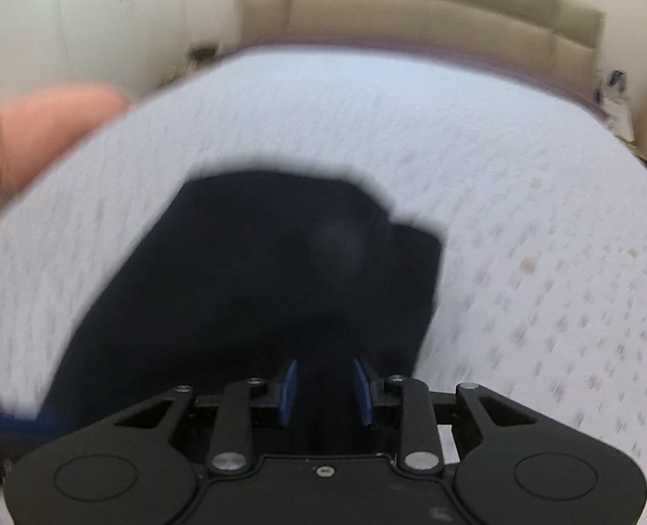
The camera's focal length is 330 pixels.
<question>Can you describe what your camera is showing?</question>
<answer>My gripper is over a bed with a pale patterned cover, where a piece of dark fabric lies in front of me, with a headboard at the far end and part of a person's arm or leg at the left.</answer>
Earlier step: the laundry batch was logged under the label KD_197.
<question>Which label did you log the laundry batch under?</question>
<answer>KD_197</answer>
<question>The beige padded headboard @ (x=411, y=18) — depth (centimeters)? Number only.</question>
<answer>123.4</answer>
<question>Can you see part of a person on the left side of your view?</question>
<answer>Yes, some bare skin.</answer>
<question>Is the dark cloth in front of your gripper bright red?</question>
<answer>No, it's black.</answer>
